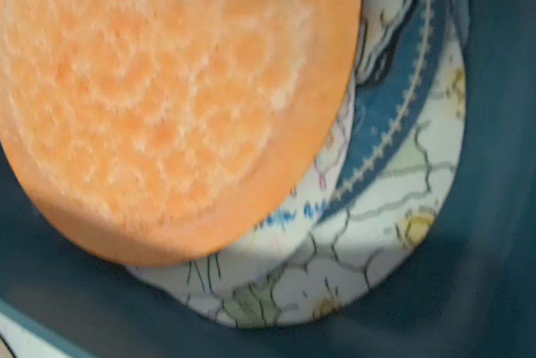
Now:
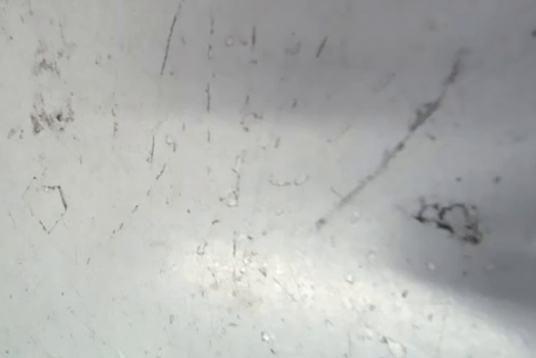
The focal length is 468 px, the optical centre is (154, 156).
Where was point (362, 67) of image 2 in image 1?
out of view
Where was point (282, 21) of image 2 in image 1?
out of view
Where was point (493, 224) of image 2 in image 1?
out of view
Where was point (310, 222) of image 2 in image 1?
out of view
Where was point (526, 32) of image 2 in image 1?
out of view
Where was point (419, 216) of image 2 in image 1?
out of view
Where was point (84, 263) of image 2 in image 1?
out of view
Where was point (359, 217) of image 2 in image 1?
out of view
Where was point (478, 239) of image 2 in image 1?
out of view
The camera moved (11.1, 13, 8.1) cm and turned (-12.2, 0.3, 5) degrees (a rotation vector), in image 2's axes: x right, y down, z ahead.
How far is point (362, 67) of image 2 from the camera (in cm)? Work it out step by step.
Match in image 1: out of view, so can't triangulate
Depth by eye ~ 11.1 cm
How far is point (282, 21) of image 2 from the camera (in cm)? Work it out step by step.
Match in image 1: out of view, so can't triangulate
Depth by eye ~ 11.9 cm
